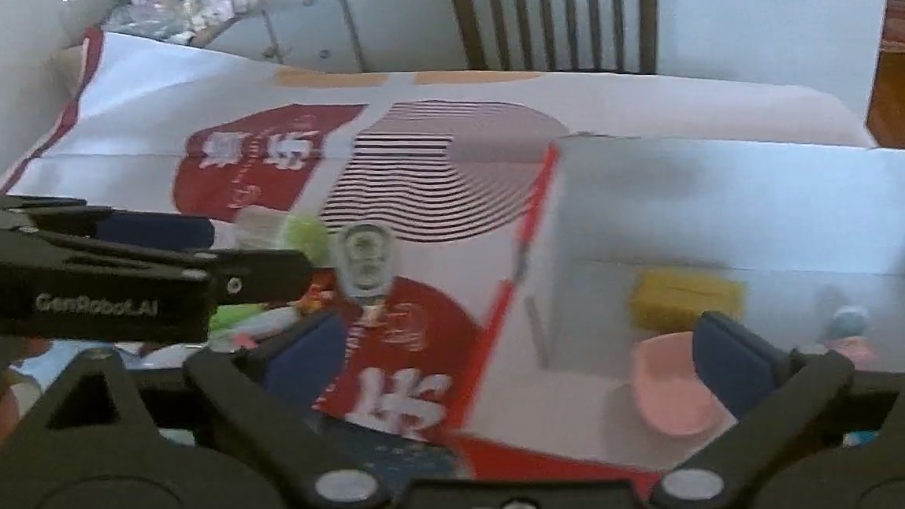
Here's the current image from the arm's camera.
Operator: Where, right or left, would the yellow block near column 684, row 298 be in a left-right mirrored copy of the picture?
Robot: Left
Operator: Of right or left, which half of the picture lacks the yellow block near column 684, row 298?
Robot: Left
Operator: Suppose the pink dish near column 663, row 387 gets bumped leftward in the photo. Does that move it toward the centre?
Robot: Yes
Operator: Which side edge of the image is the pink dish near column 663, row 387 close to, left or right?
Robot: Right
